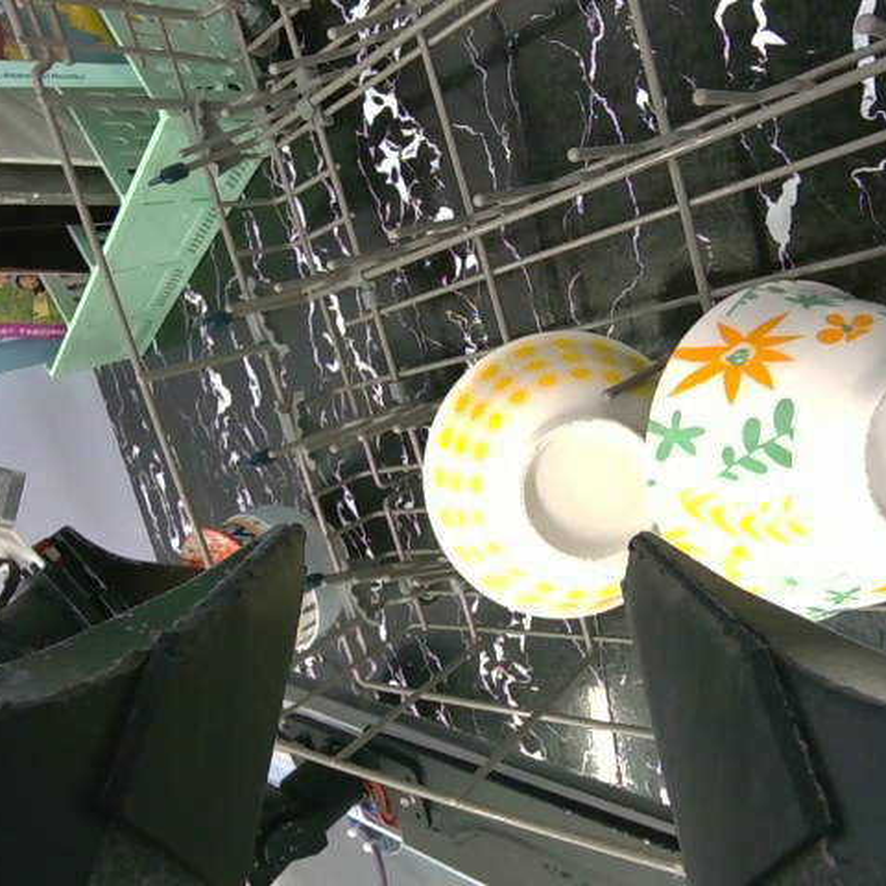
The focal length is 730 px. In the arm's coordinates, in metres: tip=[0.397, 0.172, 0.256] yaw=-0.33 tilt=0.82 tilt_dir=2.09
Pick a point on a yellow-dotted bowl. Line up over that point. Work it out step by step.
Yellow-dotted bowl: at (536, 490)
Going straight down, the gripper lands at: (675, 416)
Error right in the image: about -0.046 m
Error up in the image: about -0.035 m
Image right, in the arm's axes = (cos(yaw), sin(yaw)) = (cos(-0.33), sin(-0.33)) = (0.946, -0.324)
Image up, in the arm's axes = (-sin(yaw), cos(yaw)) = (0.324, 0.946)
Move = error right * image right + error up * image up = -0.046 * (0.946, -0.324) + (-0.035) * (0.324, 0.946) = (-0.055, -0.018) m
Goal = tip + move = (0.397, 0.172) + (-0.055, -0.018) = (0.342, 0.154) m
Length of the move = sqrt((-0.055)^2 + (-0.018)^2) = 0.058 m
Lined up to begin with (within 0.02 m)? 0.058 >= 0.02, so no
